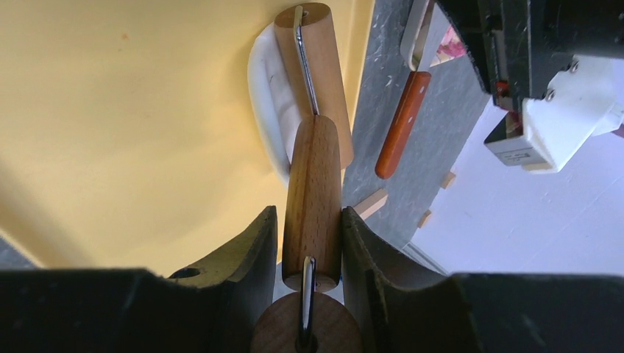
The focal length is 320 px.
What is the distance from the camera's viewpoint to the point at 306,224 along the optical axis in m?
0.125

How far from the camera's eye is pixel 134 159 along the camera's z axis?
163 mm

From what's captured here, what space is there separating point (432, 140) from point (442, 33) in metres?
0.233

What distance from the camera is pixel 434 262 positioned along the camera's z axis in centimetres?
86.6

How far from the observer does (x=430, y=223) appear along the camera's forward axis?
32.69 inches

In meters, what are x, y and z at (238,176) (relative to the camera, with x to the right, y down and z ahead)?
(-0.051, -0.001, 0.228)

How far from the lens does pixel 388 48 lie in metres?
0.265

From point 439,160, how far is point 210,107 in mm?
505

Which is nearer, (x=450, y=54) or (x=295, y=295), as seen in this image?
(x=295, y=295)

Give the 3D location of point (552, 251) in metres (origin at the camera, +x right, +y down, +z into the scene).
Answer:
(0.487, 0.150, 0.635)

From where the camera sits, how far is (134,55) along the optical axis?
0.135 meters

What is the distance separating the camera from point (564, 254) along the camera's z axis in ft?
2.030

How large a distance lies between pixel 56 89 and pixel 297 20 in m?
0.108

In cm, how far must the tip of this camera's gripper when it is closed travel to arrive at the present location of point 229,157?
8.6

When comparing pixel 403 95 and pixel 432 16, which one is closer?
pixel 432 16

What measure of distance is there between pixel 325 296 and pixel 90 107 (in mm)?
125

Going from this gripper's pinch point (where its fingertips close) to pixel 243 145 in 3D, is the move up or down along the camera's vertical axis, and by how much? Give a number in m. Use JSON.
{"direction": "up", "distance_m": 0.038}

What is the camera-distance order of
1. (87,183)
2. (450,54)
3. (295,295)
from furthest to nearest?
(450,54)
(87,183)
(295,295)

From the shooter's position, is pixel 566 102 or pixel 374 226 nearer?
pixel 566 102

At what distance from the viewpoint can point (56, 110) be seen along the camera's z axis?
0.417 feet

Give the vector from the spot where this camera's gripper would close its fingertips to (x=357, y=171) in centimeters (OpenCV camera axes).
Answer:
(5.5, -2.4, 21.7)

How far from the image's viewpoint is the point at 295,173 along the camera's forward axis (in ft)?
0.479

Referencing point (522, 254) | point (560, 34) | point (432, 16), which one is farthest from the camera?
point (522, 254)

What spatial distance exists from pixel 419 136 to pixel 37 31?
0.414m

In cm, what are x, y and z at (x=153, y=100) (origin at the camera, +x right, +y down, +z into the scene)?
(-7.6, -3.7, 15.2)

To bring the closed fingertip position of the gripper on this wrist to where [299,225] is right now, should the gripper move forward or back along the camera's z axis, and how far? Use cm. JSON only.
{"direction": "back", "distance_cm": 2.4}

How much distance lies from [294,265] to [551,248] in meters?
0.721
